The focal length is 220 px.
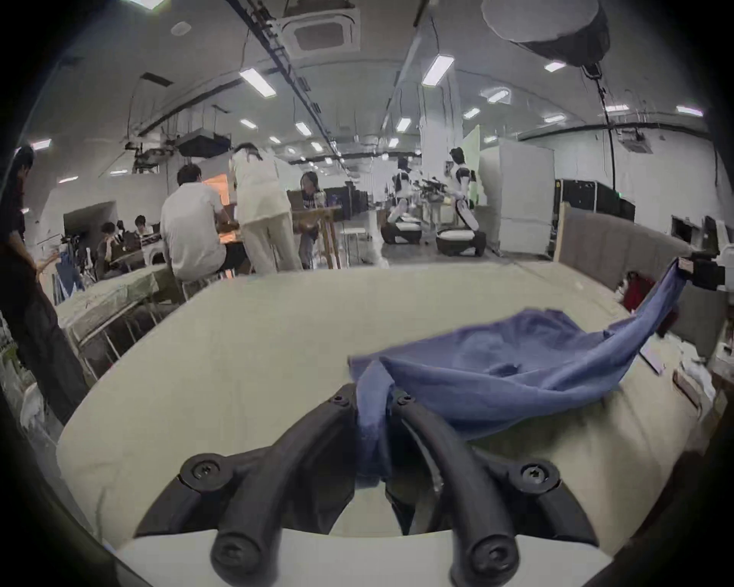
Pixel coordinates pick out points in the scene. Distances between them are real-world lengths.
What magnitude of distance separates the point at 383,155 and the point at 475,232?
17.023ft

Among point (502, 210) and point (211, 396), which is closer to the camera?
point (211, 396)

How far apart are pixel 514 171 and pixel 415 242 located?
199.0cm

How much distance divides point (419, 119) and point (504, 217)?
4.585 metres

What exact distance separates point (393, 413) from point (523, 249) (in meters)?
3.653

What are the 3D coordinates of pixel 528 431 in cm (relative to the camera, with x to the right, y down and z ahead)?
(24.3, 20.8, 22.6)

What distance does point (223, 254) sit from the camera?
50.19 inches

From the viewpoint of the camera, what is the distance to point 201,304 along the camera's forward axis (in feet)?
2.356

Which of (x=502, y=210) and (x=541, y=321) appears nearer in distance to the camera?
(x=541, y=321)

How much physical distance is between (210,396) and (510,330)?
2.205ft

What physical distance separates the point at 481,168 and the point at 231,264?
3.764 meters

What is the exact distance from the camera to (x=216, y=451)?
0.725ft

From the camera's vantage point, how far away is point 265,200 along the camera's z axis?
1.170 metres

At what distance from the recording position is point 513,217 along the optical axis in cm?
258.8

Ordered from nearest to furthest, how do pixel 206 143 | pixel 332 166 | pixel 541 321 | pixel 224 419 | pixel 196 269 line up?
pixel 224 419 < pixel 541 321 < pixel 196 269 < pixel 206 143 < pixel 332 166

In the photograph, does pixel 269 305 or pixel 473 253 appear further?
pixel 473 253

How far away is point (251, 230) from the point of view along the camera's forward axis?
1216mm

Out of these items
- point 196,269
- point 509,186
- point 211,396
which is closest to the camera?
point 211,396

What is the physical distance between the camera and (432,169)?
4.880m

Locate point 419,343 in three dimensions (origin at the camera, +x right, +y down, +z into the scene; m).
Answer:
(0.112, 0.107, 0.455)

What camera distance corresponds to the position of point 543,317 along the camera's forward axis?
44.8 cm

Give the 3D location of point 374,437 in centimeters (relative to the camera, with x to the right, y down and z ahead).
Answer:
(0.3, 6.4, 8.3)

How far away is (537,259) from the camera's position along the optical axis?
261.5 cm
